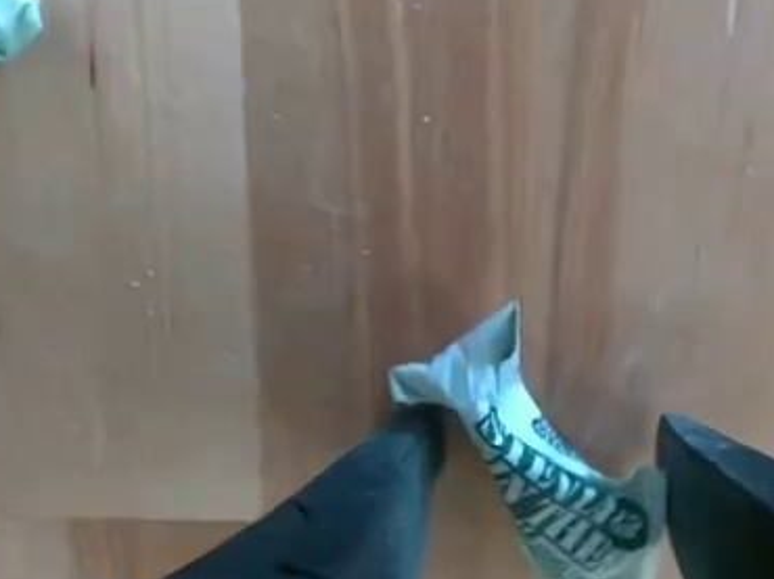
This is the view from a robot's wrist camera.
How far does the packet at (588,517) sit from the gripper fingertips? [inches]
Answer:
0.8
